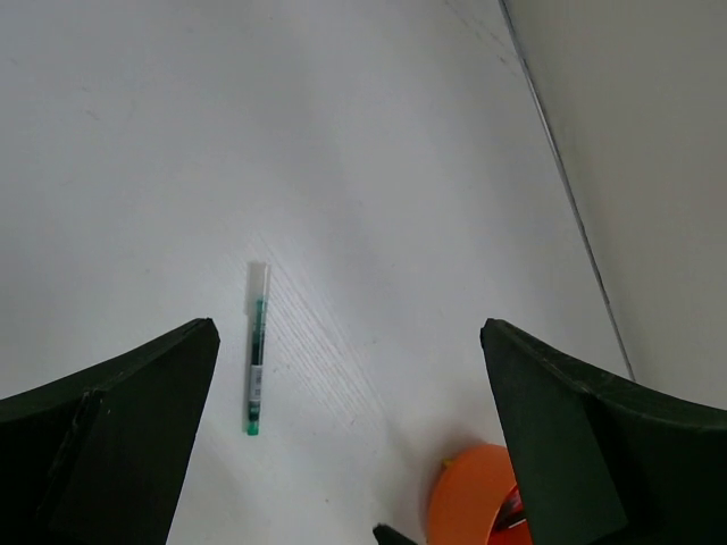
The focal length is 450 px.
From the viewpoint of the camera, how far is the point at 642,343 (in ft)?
2.255

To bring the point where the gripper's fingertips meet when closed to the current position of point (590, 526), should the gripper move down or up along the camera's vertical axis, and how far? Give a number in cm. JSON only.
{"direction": "down", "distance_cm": 3.0}

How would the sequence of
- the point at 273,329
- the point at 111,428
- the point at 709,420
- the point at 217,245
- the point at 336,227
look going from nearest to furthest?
the point at 709,420 < the point at 111,428 < the point at 217,245 < the point at 273,329 < the point at 336,227

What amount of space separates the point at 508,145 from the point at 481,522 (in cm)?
40.8

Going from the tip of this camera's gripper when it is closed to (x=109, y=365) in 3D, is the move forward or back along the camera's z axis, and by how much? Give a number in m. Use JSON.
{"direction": "back", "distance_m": 0.048}

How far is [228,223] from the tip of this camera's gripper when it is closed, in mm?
235

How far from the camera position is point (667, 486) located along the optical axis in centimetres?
6.0

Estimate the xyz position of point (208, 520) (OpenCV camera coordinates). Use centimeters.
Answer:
(-12.6, 19.2, 35.0)

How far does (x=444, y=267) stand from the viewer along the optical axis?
0.479 metres

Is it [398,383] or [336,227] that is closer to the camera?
[336,227]

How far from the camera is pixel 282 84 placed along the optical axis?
37.2 cm

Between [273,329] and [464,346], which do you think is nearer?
[273,329]

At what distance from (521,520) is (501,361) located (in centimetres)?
36.7

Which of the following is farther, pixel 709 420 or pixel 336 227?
pixel 336 227

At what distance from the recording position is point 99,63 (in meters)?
0.300

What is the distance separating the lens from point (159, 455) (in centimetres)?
10.9

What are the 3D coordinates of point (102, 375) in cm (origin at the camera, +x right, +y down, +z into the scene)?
(-5.7, 2.1, 9.5)

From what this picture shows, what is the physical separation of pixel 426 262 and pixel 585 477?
38.9cm

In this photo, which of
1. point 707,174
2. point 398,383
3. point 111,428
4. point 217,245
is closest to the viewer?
point 111,428

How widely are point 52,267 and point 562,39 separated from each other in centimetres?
56.3

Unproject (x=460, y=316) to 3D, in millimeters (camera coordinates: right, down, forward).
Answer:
(104, 41, 495)

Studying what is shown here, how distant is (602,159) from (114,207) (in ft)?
1.811

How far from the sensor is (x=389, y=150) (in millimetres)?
434

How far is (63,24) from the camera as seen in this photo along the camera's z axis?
289 millimetres

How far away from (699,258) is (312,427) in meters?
0.510

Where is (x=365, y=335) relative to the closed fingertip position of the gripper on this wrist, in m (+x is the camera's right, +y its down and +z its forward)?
(0.004, 0.038, 0.276)

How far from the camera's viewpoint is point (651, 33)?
0.450m
